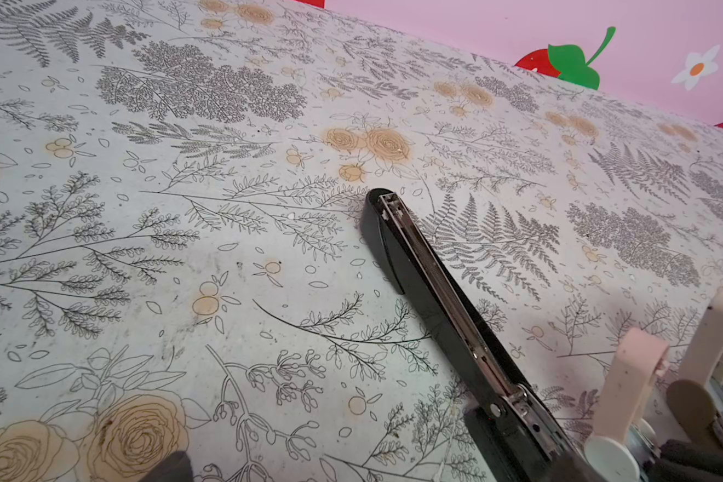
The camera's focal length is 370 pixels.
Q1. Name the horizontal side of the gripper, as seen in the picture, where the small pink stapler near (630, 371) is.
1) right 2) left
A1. 1)

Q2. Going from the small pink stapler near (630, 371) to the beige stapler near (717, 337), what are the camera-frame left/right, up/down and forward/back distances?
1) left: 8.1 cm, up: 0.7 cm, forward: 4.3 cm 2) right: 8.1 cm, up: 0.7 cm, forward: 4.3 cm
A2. 2)

